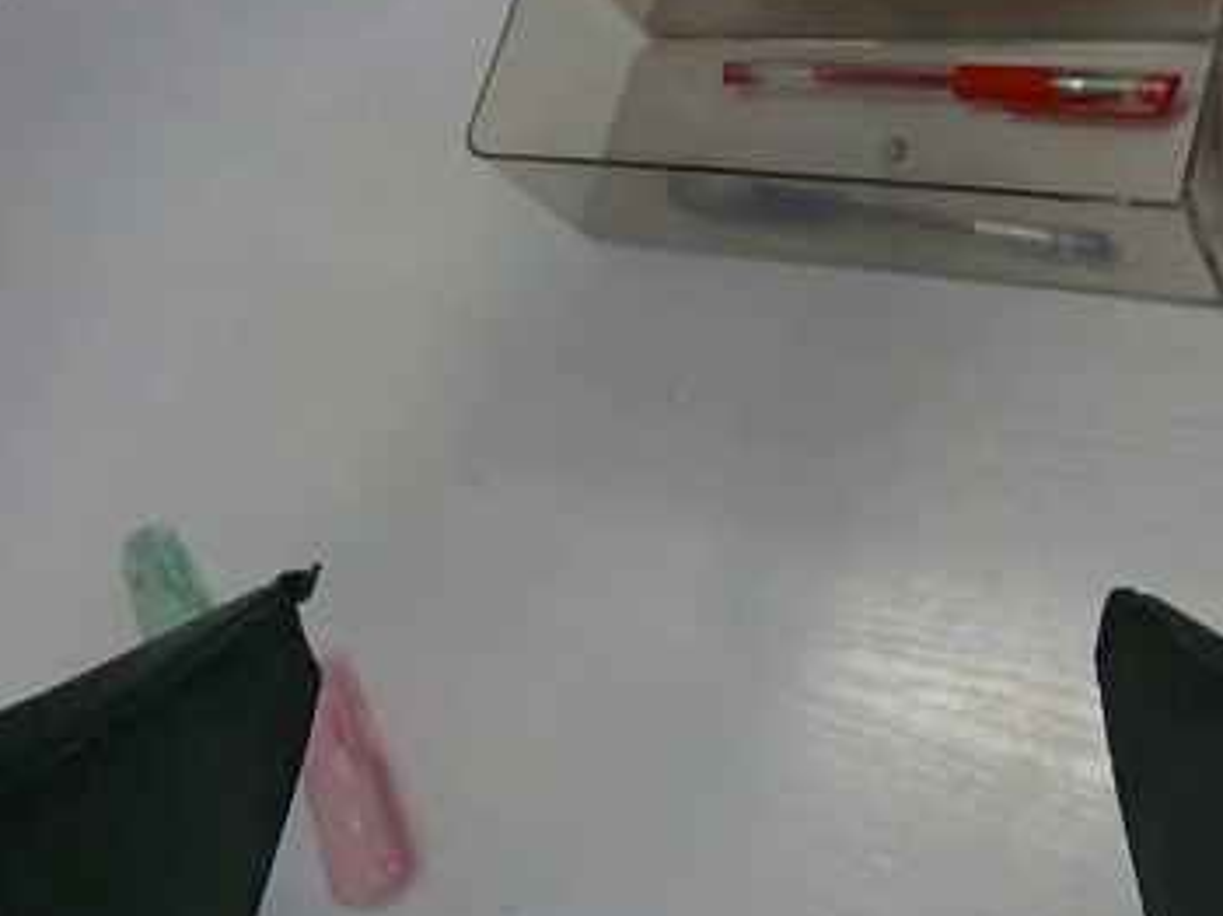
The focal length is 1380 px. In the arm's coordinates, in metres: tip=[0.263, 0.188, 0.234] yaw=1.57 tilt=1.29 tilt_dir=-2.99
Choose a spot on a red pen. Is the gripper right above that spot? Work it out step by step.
Red pen: at (1046, 92)
Going straight down, the gripper lands at: (1173, 830)
Offset right in the picture ≈ -0.010 m
Offset up in the picture ≈ 0.205 m
Picture right, in the arm's axes = (cos(yaw), sin(yaw)) = (cos(1.57), sin(1.57)) = (0.001, 1.000)
Picture up, in the arm's axes = (-sin(yaw), cos(yaw)) = (-1.000, 0.001)
Move = offset right × picture right + offset up × picture up = -0.010 × (0.001, 1.000) + 0.205 × (-1.000, 0.001) = (-0.205, -0.010) m
Target = tip + move = (0.263, 0.188) + (-0.205, -0.010) = (0.058, 0.178) m
Distance to move = √((-0.205)² + (-0.010)²) = 0.205 m
Lined up (within 0.02 m)? 0.205 ≥ 0.02, so no
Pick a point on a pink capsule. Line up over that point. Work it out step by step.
Pink capsule: at (361, 823)
Going straight down, the gripper lands at: (1173, 830)
Offset right in the picture ≈ -0.244 m
Offset up in the picture ≈ 0.014 m
Picture right, in the arm's axes = (cos(yaw), sin(yaw)) = (cos(1.57), sin(1.57)) = (0.001, 1.000)
Picture up, in the arm's axes = (-sin(yaw), cos(yaw)) = (-1.000, 0.001)
Move = offset right × picture right + offset up × picture up = -0.244 × (0.001, 1.000) + 0.014 × (-1.000, 0.001) = (-0.014, -0.244) m
Target = tip + move = (0.263, 0.188) + (-0.014, -0.244) = (0.249, -0.056) m
Distance to move = √((-0.014)² + (-0.244)²) = 0.244 m
Lined up before the move (within 0.02 m)? 0.244 ≥ 0.02, so no
